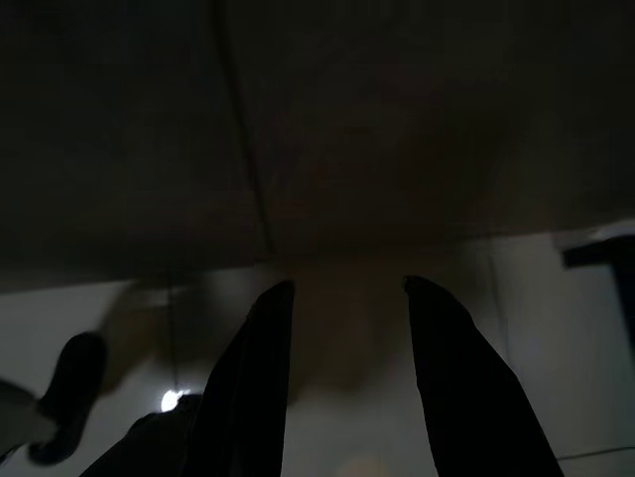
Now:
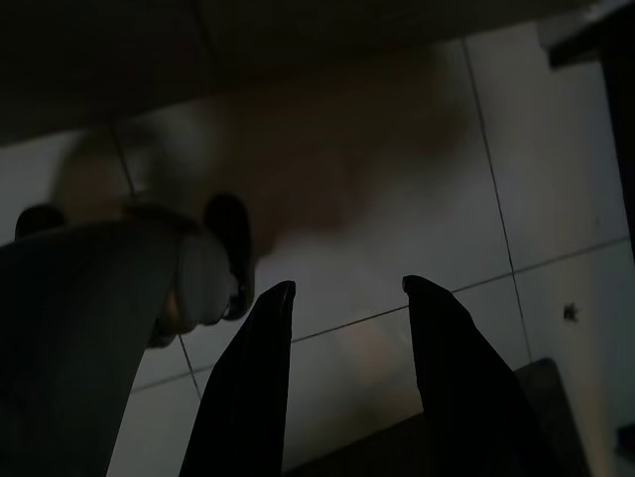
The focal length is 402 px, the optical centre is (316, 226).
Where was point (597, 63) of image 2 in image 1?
[607, 266]
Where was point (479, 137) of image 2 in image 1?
[497, 322]
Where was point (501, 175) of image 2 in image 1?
[517, 361]
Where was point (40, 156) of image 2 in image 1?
[99, 292]
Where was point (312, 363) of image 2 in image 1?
out of view
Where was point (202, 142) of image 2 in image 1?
[243, 298]
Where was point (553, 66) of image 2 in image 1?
[566, 265]
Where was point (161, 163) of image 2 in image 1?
[202, 311]
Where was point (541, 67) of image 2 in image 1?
[554, 265]
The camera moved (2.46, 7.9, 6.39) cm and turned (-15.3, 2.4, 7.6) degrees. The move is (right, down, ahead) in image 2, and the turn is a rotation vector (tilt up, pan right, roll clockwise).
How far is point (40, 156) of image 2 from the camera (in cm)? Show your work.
In image 1: (99, 292)
Lens distortion: small
Without the rotation = (99, 292) rotated by (15.3, -2.4, -7.6) degrees = (84, 214)
Parallax in y = 214 - 156 = 58 px
Pixels from centre = 214 - 226 = -12 px
Depth = (focal length * move down - pixels from centre * move ahead) / parallax = (402 * 7.9 - (-12) * 6.39) / 58 = (3175.8 - (-76.68)) / 58 = 3252.48 / 58 = 56.1 cm
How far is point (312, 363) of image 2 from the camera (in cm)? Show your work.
In image 1: out of view, so can't triangulate
Depth ≈ 62.7 cm
